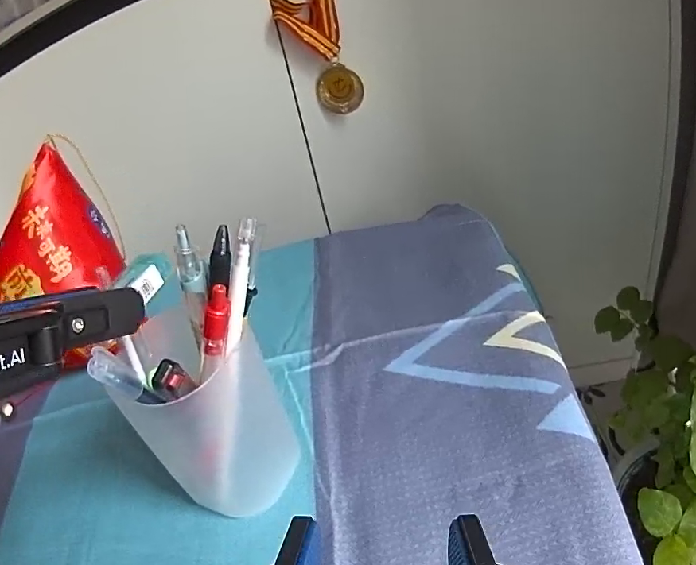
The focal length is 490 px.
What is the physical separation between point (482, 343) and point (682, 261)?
0.651 meters

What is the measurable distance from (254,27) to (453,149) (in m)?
0.306

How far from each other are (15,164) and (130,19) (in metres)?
0.273

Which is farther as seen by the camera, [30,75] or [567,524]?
[30,75]

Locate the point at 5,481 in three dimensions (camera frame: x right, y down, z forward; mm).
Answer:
(-280, 137, 300)

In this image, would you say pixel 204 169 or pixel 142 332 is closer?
pixel 142 332

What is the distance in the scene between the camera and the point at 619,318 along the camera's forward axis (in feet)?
1.714

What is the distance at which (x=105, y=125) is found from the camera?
59.3cm

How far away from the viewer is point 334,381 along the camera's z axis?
1.010 feet

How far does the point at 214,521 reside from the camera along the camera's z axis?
0.239 meters

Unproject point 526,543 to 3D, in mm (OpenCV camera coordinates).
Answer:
(83, 117, 191)

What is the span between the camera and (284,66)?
57.6 centimetres

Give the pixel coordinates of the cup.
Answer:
[225,439]

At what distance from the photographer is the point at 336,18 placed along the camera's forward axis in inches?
21.18

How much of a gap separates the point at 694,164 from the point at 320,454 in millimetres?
746

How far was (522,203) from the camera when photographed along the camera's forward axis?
26.92 inches

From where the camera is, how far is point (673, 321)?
2.539ft

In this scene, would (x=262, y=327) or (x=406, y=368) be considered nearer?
(x=406, y=368)
